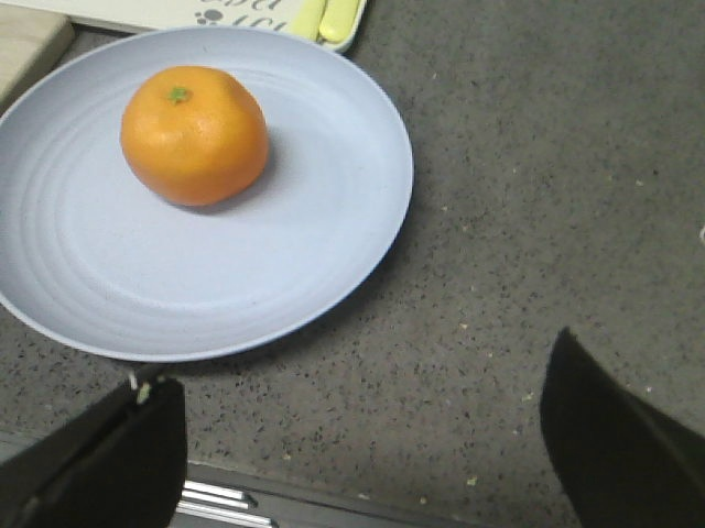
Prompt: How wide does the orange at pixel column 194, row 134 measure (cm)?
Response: 7.1 centimetres or so.

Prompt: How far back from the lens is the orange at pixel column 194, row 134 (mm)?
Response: Its depth is about 258 millimetres.

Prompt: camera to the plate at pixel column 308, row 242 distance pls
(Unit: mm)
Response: Somewhere near 290 millimetres.

